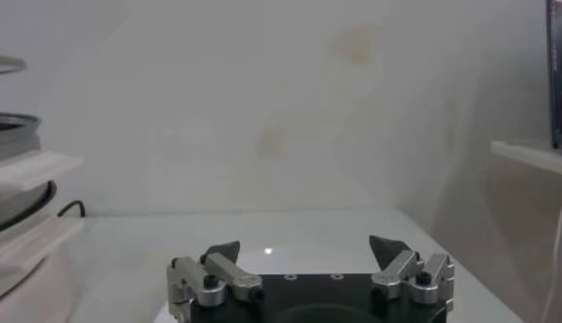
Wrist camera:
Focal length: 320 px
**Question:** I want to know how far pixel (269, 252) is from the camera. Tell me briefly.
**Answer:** About 46.7 cm from the camera.

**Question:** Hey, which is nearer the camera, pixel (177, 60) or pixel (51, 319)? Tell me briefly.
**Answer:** Pixel (51, 319) is the nearer one.

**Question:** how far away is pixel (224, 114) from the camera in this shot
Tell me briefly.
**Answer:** The depth is 59.4 cm.

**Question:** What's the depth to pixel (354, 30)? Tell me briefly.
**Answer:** 57.4 cm, roughly.

